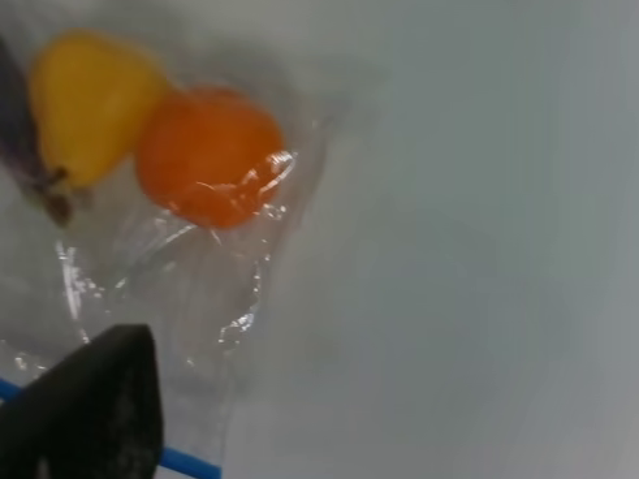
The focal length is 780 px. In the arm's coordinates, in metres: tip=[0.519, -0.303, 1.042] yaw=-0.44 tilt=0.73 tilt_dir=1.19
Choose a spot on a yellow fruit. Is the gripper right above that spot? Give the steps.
Yellow fruit: pixel (96, 89)
Spot straight below the gripper: (458, 431)
Offset right in the picture ~ -0.189 m
Offset up in the picture ~ 0.176 m
Picture right, in the arm's axes = (cos(yaw), sin(yaw)) = (cos(-0.44), sin(-0.44)) = (0.905, -0.426)
Picture up, in the arm's axes = (-sin(yaw), cos(yaw)) = (0.426, 0.905)
Move = offset right * picture right + offset up * picture up = -0.189 * (0.905, -0.426) + 0.176 * (0.426, 0.905) = (-0.096, 0.240) m
Target = tip + move = (0.519, -0.303) + (-0.096, 0.240) = (0.423, -0.063) m
Distance to move = sqrt((-0.096)**2 + 0.240**2) = 0.258 m
Lined up (within 0.02 m)? 0.258 >= 0.02, so no
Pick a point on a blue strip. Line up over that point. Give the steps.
Blue strip: pixel (186, 465)
Spot straight below the gripper: (458, 431)
Offset right in the picture ~ -0.142 m
Offset up in the picture ~ -0.015 m
Picture right, in the arm's axes = (cos(yaw), sin(yaw)) = (cos(-0.44), sin(-0.44)) = (0.905, -0.426)
Picture up, in the arm's axes = (-sin(yaw), cos(yaw)) = (0.426, 0.905)
Move = offset right * picture right + offset up * picture up = -0.142 * (0.905, -0.426) + (-0.015) * (0.426, 0.905) = (-0.135, 0.047) m
Target = tip + move = (0.519, -0.303) + (-0.135, 0.047) = (0.384, -0.256) m
Distance to move = sqrt((-0.135)**2 + 0.047**2) = 0.143 m
Lined up before moving (within 0.02 m)? 0.143 >= 0.02, so no
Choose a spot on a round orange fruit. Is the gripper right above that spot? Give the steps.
Round orange fruit: pixel (212, 150)
Spot straight below the gripper: (458, 431)
Offset right in the picture ~ -0.126 m
Offset up in the picture ~ 0.142 m
Picture right, in the arm's axes = (cos(yaw), sin(yaw)) = (cos(-0.44), sin(-0.44)) = (0.905, -0.426)
Picture up, in the arm's axes = (-sin(yaw), cos(yaw)) = (0.426, 0.905)
Move = offset right * picture right + offset up * picture up = -0.126 * (0.905, -0.426) + 0.142 * (0.426, 0.905) = (-0.054, 0.182) m
Target = tip + move = (0.519, -0.303) + (-0.054, 0.182) = (0.465, -0.121) m
Distance to move = sqrt((-0.054)**2 + 0.182**2) = 0.190 m
Lined up (within 0.02 m)? 0.190 >= 0.02, so no
